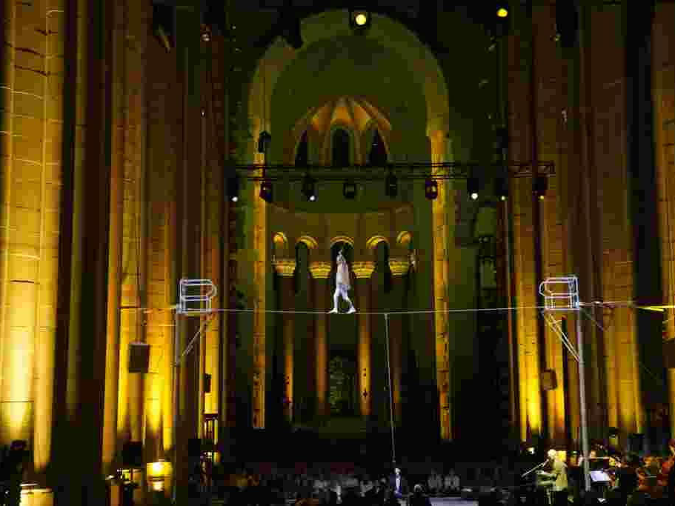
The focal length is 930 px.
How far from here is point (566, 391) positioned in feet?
74.0

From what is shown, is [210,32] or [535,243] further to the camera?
[535,243]

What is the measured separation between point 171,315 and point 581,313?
886cm

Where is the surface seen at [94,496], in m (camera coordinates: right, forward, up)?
(-3.46, 13.28, -3.47)

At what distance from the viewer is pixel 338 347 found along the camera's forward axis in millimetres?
37255

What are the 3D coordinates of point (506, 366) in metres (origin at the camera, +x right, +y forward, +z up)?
(5.51, 30.22, -3.70)

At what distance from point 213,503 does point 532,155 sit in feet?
41.9

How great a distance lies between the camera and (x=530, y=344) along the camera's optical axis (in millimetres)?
25736

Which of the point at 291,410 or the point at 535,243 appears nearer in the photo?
the point at 535,243

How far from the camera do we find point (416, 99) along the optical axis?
34703mm

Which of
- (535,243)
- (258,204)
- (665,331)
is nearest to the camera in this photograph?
(665,331)

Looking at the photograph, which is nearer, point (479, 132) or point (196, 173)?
point (196, 173)

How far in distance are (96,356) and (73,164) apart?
2.78 m

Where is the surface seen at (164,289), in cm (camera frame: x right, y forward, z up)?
(-368, 1980, -77)

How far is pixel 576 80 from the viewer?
67.4ft

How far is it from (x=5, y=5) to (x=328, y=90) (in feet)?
78.1

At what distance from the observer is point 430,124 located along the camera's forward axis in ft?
105

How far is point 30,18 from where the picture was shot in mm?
12513

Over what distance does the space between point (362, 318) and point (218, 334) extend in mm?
9021

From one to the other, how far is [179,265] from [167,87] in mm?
4084

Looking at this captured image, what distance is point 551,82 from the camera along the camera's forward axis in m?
24.1

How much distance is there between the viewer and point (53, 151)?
12531 millimetres

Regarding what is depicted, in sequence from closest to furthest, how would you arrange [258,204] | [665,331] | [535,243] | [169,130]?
[665,331]
[169,130]
[535,243]
[258,204]
